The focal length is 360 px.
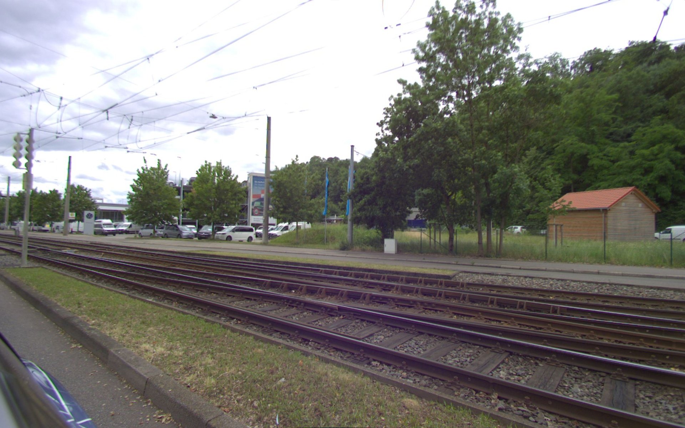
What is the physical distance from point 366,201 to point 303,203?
773 cm

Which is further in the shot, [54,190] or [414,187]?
[54,190]

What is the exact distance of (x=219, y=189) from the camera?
119 ft

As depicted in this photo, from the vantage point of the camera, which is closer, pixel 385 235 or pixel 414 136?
pixel 414 136

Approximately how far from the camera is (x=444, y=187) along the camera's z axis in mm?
20766

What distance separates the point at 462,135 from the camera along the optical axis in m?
17.1

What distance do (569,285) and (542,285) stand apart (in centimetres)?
67

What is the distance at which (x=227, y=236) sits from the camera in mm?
41040

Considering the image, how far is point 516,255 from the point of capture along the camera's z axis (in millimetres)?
20320

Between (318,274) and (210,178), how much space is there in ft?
101

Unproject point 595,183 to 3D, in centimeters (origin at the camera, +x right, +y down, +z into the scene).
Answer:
(3513, -393, 4843)

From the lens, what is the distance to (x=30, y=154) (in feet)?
39.2

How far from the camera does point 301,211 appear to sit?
30.0 m

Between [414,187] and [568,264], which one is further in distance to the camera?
[414,187]

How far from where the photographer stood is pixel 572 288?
31.8ft

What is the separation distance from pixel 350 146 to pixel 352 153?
1.75ft

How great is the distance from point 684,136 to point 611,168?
7.24m

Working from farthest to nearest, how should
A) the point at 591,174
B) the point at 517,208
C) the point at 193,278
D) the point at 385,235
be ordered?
the point at 591,174 → the point at 385,235 → the point at 517,208 → the point at 193,278

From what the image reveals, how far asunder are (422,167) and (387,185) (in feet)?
10.8

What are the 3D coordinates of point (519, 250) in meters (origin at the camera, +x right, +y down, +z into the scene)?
(10.39, 2.10, 20.34)

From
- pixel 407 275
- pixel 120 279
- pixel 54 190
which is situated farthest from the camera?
pixel 54 190

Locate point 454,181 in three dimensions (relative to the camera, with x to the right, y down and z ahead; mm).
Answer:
(8372, -2198, 25458)

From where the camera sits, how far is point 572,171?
50366 mm
